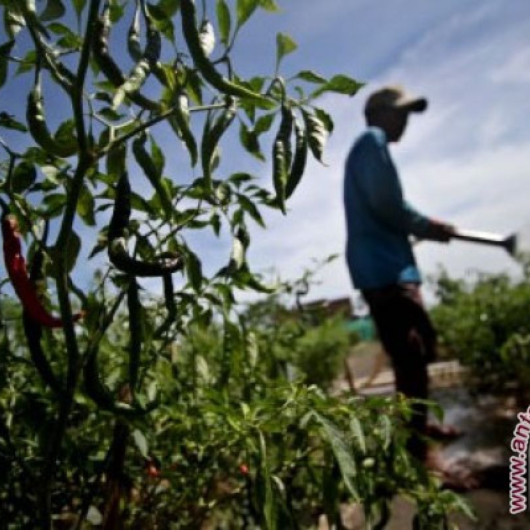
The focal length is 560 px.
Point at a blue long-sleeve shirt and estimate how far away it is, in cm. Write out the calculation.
Pixel: (377, 216)
Edge pixels: (366, 128), (387, 284)
Size in the image = √((387 − 366)² + (284 − 128)²) = 157 px
Physical size ≈ 63.7 cm
Distance from the camera = focal length × physical size / size in the image = 560 × 63.7 / 157 = 227.2 cm
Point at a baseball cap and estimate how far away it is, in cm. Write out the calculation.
Pixel: (396, 99)
Edge pixels: (368, 99), (428, 102)
Size in the image = √((428 − 368)² + (102 − 99)²) = 60 px
Physical size ≈ 27.7 cm
Distance from the camera = focal length × physical size / size in the image = 560 × 27.7 / 60 = 258.5 cm
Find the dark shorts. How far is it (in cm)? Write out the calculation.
Pixel: (405, 344)
Edge pixels: (393, 285), (424, 454)
Size in the image = √((424 − 393)² + (454 − 285)²) = 172 px
Physical size ≈ 67.8 cm
Distance from the camera = focal length × physical size / size in the image = 560 × 67.8 / 172 = 220.7 cm
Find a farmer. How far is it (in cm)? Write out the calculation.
Pixel: (391, 254)
Edge pixels: (372, 95), (423, 461)
Size in the image = √((423 − 372)² + (461 − 95)²) = 370 px
Physical size ≈ 148.9 cm
Distance from the camera = focal length × physical size / size in the image = 560 × 148.9 / 370 = 225.4 cm
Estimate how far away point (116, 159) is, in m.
0.79
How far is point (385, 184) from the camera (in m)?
2.22
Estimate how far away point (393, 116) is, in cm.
257.5
